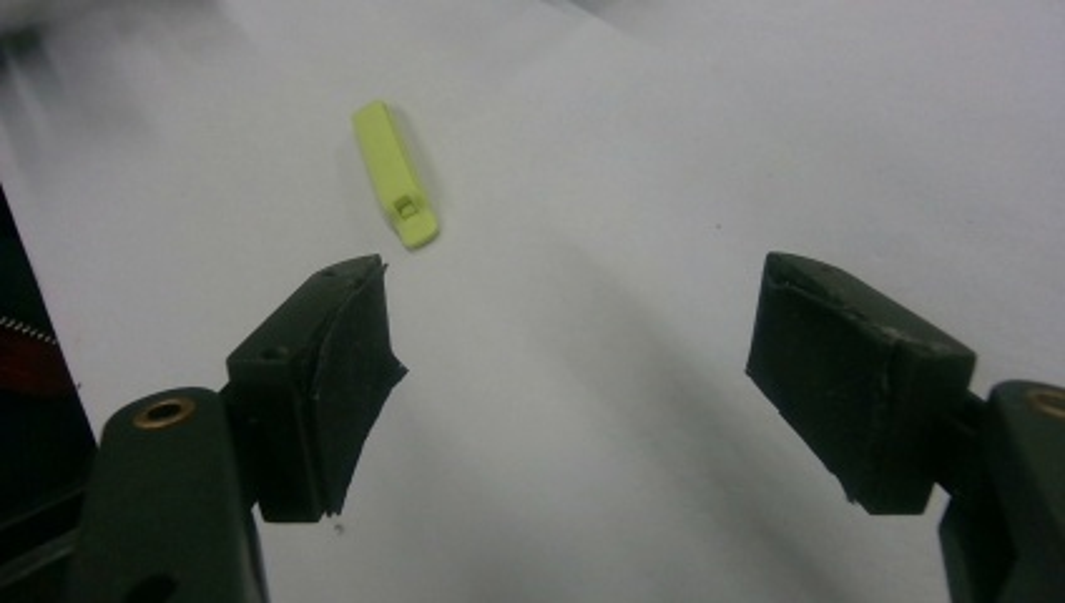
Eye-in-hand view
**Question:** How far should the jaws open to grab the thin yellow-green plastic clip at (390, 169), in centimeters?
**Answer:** Approximately 1.6 cm.

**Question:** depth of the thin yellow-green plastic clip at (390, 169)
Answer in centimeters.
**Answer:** Looks like 18.3 cm.

